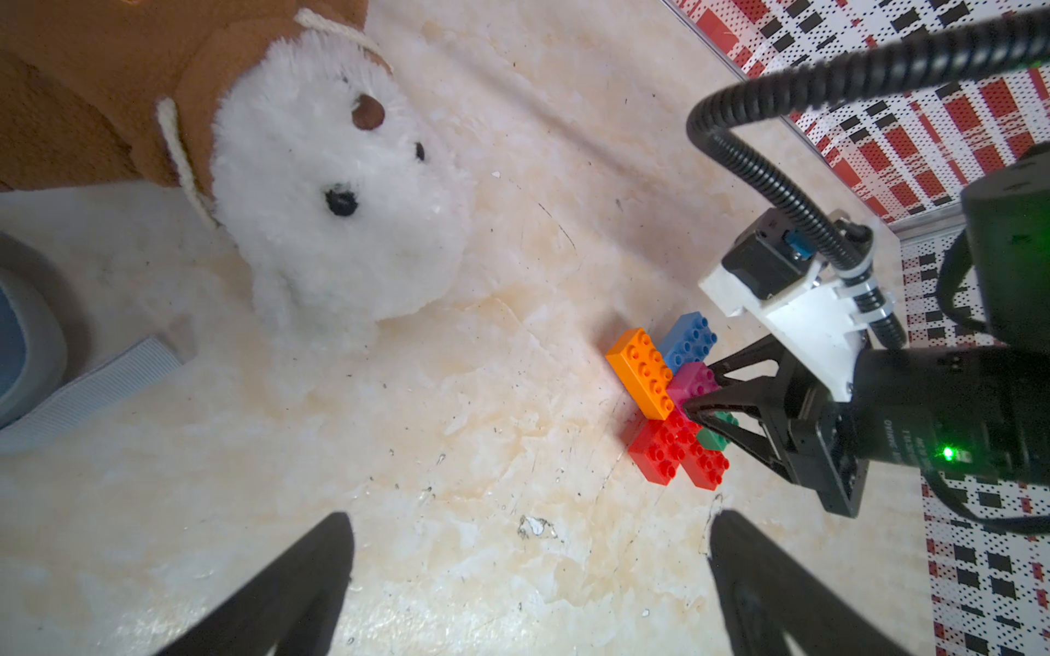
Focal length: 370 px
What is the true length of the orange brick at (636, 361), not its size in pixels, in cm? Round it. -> 7
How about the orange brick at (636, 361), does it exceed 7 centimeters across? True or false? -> False
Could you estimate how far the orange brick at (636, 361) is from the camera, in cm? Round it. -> 28
